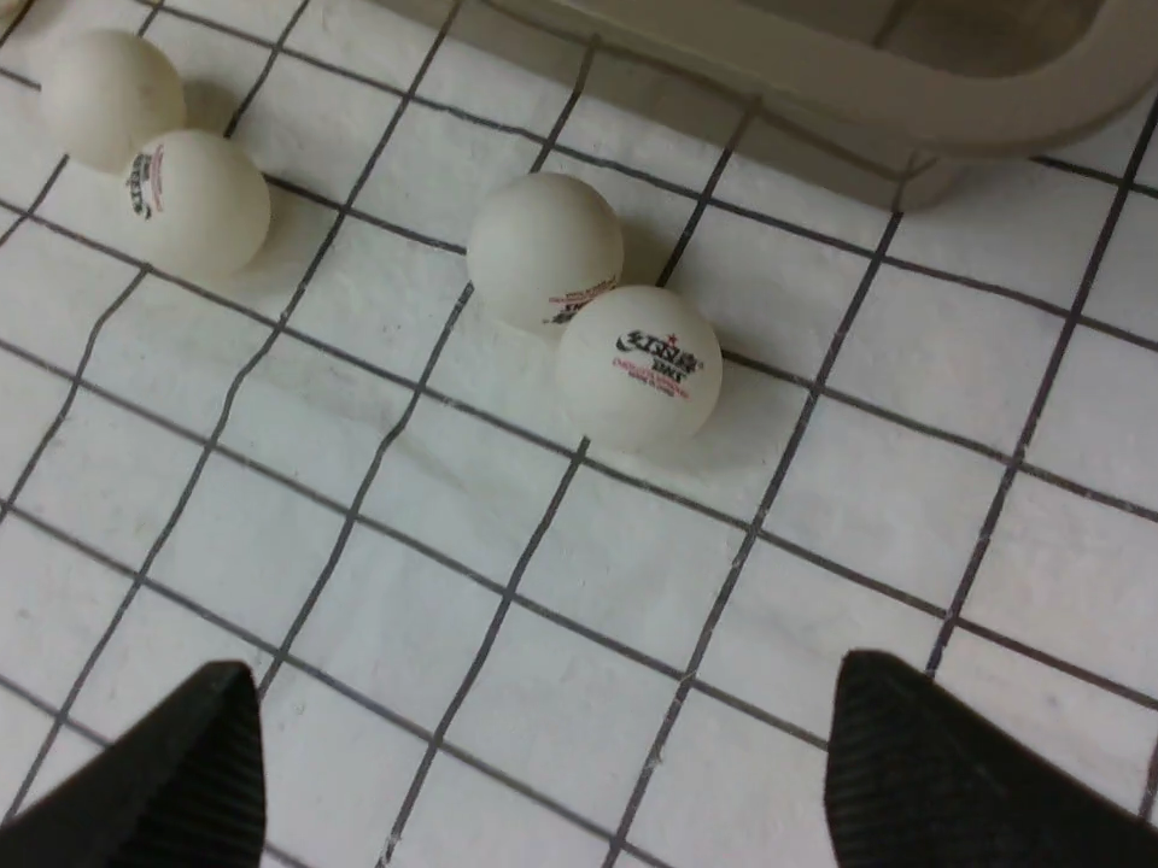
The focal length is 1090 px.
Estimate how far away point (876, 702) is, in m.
0.103
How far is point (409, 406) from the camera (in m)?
0.296
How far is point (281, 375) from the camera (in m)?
0.305
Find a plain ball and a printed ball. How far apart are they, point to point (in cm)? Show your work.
Plain ball: pixel (548, 248), depth ≈ 26.5 cm
Printed ball: pixel (639, 353), depth ≈ 24.7 cm
Offset across the image ≈ 3.4 cm
Depth offset = 26.5 - 24.7 = 1.8 cm
Total distance = √(offset across the image² + depth offset²) = √(3.4² + 1.8²) = 3.8 cm
